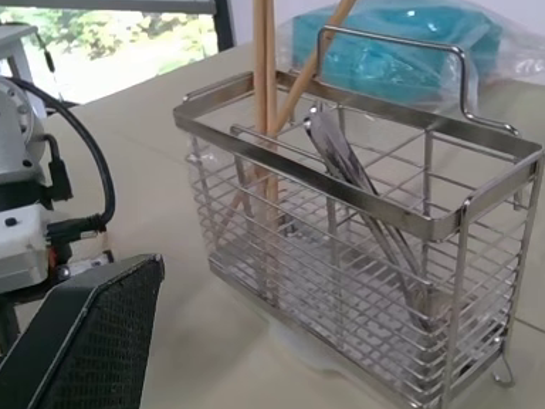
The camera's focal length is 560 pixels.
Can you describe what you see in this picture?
A wire basket holding wooden sticks and metal utensils stands on a pale tabletop, with a teal item in clear plastic behind it and robot parts on the left.
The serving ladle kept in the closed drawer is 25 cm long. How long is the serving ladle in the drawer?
25 cm
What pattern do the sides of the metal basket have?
An open wire grid
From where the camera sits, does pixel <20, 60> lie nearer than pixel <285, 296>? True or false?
false
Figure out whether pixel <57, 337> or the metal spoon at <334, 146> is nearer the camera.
pixel <57, 337>
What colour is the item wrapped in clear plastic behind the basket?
Teal blue
